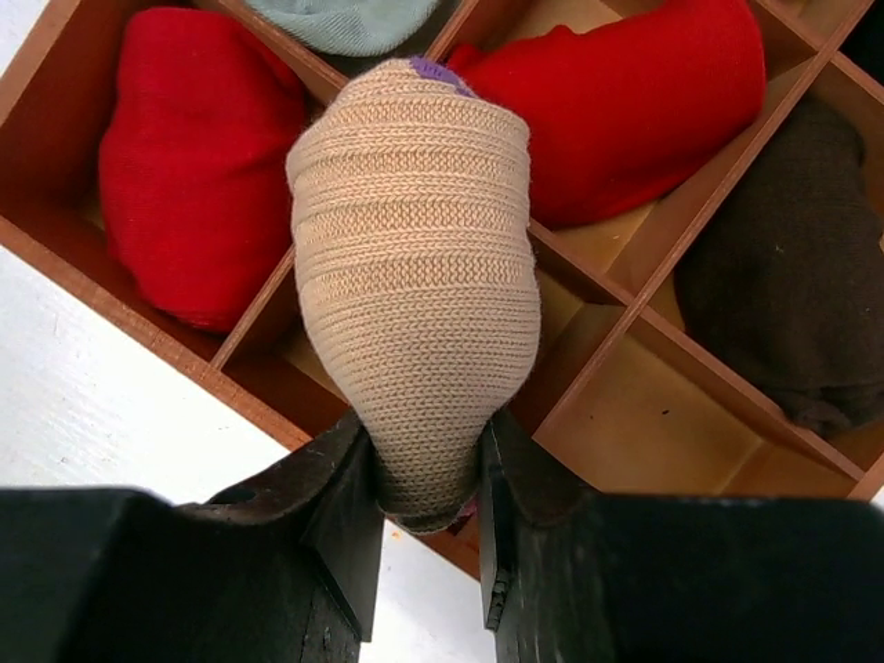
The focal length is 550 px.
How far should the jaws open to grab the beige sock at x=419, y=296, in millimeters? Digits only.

50

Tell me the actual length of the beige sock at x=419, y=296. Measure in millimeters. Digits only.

98

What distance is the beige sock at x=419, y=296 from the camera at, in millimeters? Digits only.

104

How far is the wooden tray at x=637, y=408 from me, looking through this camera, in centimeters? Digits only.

19.5

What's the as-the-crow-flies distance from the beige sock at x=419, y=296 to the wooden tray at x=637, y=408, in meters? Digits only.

0.122

